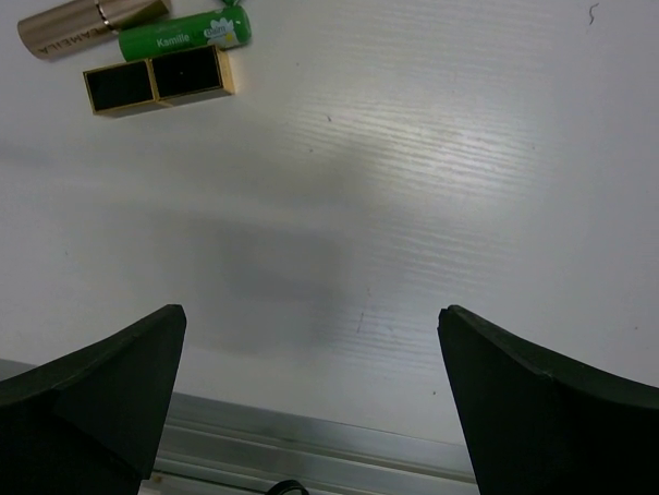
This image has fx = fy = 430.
State whether the green tube at (185, 34) appears left or right of the gripper.
Answer: To center on the green tube at (185, 34), the arm must translate left.
How far is the gold tube at (87, 23) laterally from where the fingertips are?
Answer: To line the gripper up with the gold tube at (87, 23), it needs to move 11.7 cm left.
Along the line the hand is pointing, how far ahead of the fingertips does the green tube at (185, 34) lie?
Answer: To be level with the green tube at (185, 34), the gripper must still advance 14.8 cm.
